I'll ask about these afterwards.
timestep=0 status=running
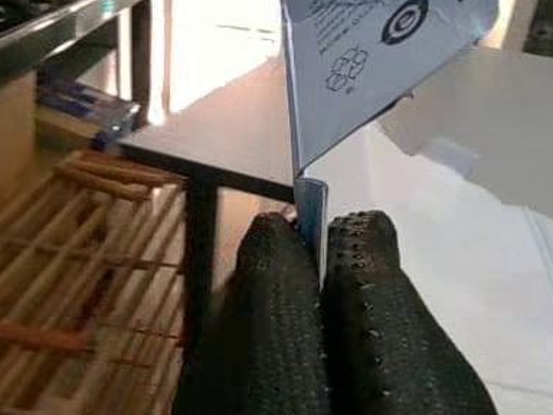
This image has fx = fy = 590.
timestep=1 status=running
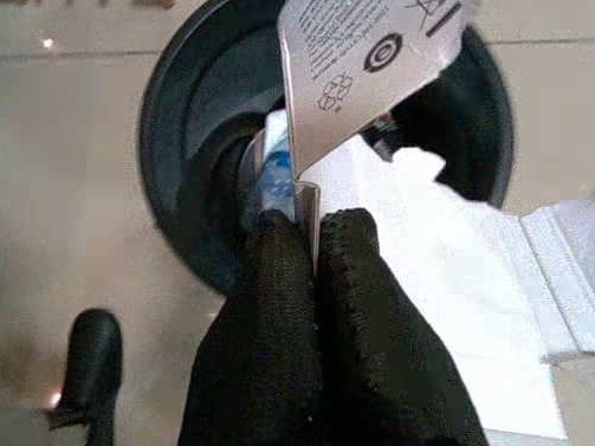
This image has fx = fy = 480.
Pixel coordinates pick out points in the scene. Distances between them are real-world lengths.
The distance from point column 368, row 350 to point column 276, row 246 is 2.3 cm.
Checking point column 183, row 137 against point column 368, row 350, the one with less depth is point column 368, row 350.
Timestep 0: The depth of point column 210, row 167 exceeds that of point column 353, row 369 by 39.2 cm.
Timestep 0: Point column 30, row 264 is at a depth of 74.4 cm.
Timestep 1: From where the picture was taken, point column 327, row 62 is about 10.4 cm away.
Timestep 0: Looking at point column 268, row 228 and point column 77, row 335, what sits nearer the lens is point column 268, row 228.
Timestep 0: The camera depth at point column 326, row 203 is 9.5 cm.
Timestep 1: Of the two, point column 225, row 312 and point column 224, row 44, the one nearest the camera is point column 225, row 312.
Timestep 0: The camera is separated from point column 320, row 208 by 9.2 cm.
